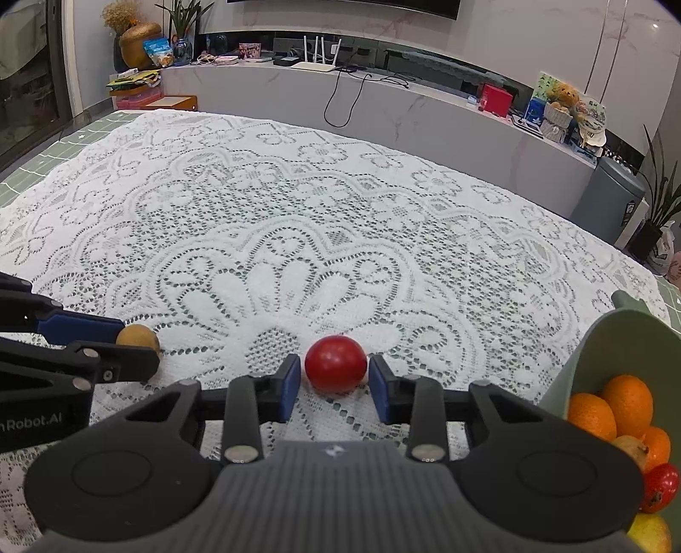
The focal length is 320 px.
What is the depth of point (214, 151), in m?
0.339
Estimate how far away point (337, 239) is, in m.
0.248
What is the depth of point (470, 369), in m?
0.182
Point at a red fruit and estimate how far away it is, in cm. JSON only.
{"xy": [336, 362], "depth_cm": 14.1}
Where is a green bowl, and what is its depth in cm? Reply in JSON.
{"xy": [596, 340], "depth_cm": 11.3}
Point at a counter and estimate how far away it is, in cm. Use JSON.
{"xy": [298, 192], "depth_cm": 29.3}
